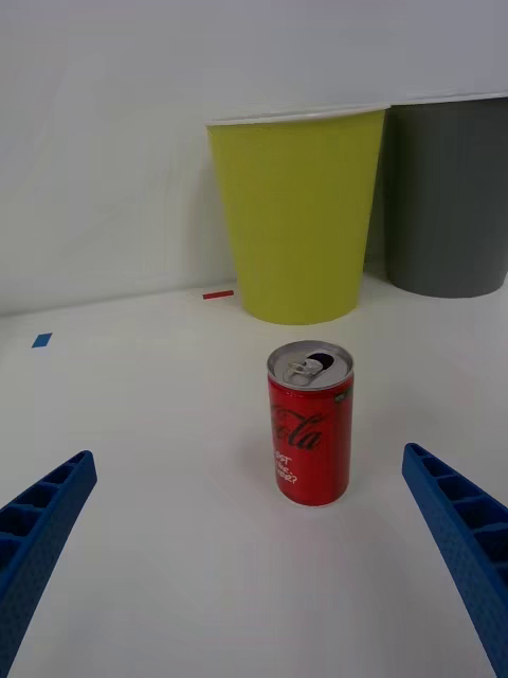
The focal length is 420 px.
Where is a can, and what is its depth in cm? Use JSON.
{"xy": [311, 396], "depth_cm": 23.4}
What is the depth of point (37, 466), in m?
0.345
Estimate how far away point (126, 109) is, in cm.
52.3
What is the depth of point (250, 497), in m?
0.292
